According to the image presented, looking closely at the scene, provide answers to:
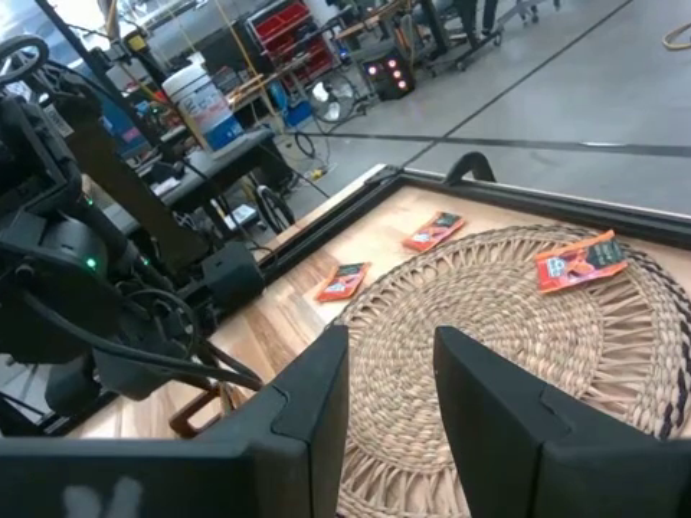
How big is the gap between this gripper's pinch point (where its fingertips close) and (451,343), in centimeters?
1.7

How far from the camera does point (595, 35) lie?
3930 mm

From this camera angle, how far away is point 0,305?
239 mm

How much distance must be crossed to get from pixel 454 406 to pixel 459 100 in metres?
4.419

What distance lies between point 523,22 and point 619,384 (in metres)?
5.876

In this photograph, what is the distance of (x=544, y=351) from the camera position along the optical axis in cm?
38.6

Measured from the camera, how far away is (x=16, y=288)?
23.8 cm

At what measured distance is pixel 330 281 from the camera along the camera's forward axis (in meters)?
0.683

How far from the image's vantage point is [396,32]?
17.015 feet

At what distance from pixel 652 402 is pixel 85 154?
57.9 centimetres

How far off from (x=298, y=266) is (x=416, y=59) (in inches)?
198.03

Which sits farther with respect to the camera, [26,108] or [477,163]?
[477,163]

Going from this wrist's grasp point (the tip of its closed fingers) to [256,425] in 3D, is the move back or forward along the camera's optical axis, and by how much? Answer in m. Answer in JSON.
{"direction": "back", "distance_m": 0.046}

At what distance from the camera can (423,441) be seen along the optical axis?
37.5 centimetres

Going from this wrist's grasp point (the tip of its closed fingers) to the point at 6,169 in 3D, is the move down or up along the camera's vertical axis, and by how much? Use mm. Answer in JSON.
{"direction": "up", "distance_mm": 72}

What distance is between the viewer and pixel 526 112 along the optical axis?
333.0cm

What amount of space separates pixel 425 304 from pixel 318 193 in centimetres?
310.9

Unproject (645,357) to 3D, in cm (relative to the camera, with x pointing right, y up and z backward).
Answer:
(21.8, -7.2, -33.6)

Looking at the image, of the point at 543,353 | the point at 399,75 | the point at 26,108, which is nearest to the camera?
the point at 26,108

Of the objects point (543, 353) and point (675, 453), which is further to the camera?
point (543, 353)

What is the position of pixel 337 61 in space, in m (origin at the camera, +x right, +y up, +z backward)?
(-0.090, 2.271, -5.379)

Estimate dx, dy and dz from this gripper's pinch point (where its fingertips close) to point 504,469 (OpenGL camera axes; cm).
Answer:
(1.2, -1.2, 4.0)

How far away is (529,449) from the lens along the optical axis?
6.2 centimetres

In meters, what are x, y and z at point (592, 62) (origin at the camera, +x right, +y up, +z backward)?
(1.861, 1.481, -3.501)

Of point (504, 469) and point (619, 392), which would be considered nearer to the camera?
point (504, 469)

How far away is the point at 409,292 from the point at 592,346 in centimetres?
22.5

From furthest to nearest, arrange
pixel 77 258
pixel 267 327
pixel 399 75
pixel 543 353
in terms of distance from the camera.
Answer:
pixel 399 75
pixel 267 327
pixel 543 353
pixel 77 258
